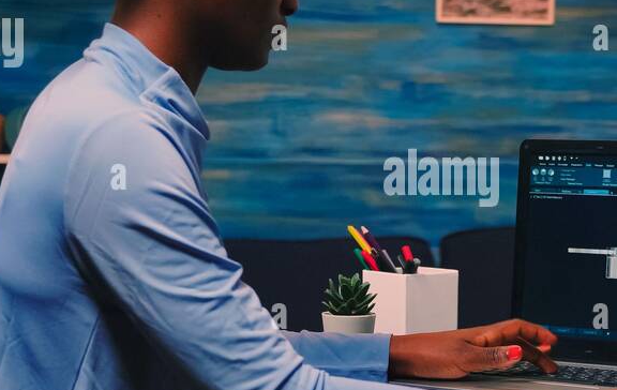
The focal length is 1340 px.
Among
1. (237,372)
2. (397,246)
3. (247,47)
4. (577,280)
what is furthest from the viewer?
(397,246)

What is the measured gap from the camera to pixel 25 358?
1.28 m

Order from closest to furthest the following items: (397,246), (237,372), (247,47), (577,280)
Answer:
(237,372) → (247,47) → (577,280) → (397,246)

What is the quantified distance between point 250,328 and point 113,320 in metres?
0.16

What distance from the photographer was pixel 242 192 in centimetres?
406

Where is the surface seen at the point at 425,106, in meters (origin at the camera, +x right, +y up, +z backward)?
(0.35, 0.27, -4.05)

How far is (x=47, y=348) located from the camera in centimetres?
127

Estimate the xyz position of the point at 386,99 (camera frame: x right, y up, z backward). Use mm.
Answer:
(235, 289, -4052)

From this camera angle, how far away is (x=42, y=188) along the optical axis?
1.27 m

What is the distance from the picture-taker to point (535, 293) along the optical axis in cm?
176

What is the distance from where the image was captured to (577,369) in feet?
5.40

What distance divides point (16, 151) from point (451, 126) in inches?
111

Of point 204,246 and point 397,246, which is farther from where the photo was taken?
point 397,246

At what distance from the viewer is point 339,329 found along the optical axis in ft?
5.97

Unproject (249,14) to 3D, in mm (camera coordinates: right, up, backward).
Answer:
(-60, 184, -1390)

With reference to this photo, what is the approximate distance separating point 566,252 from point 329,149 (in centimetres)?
234

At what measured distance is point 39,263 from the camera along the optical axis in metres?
1.27

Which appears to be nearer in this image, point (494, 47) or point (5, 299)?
point (5, 299)

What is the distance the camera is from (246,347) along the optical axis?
117 cm

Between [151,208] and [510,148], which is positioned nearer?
[151,208]

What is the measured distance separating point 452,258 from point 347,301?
80.8 inches

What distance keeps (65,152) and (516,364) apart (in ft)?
2.25

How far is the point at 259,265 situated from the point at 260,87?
644 mm
